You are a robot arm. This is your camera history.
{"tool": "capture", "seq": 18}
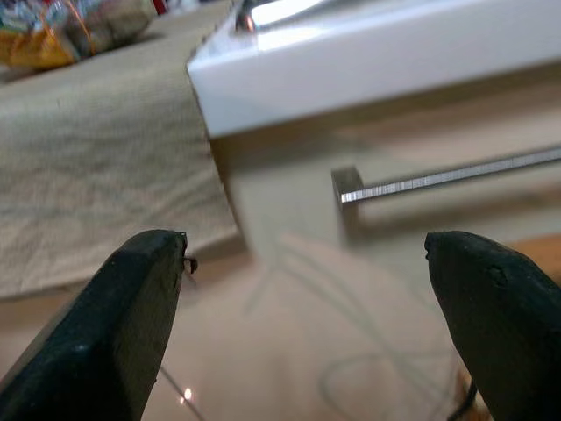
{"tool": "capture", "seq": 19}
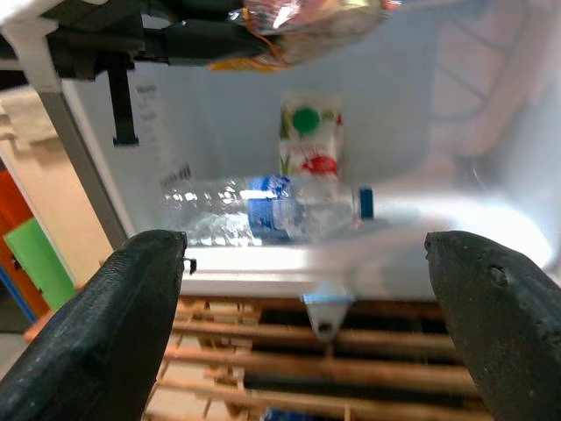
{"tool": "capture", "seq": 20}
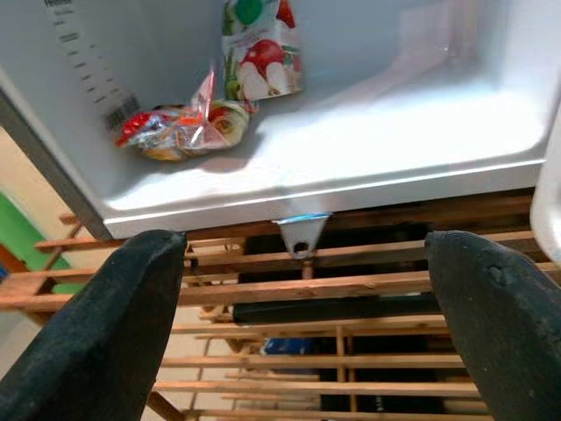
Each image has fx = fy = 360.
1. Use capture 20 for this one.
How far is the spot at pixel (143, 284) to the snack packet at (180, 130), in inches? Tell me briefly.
It's about 10in.
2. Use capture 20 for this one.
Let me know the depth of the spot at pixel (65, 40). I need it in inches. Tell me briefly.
Depth: 11in.
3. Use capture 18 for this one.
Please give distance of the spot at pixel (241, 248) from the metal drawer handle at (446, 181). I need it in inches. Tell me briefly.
Roughly 5in in a straight line.
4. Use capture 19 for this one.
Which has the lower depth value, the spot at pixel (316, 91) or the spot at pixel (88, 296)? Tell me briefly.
Closer: the spot at pixel (88, 296)
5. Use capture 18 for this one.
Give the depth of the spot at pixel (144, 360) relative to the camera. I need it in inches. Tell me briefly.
The depth is 3in.
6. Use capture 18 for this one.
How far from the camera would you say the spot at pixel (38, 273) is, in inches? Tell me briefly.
The camera is 9in from the spot at pixel (38, 273).
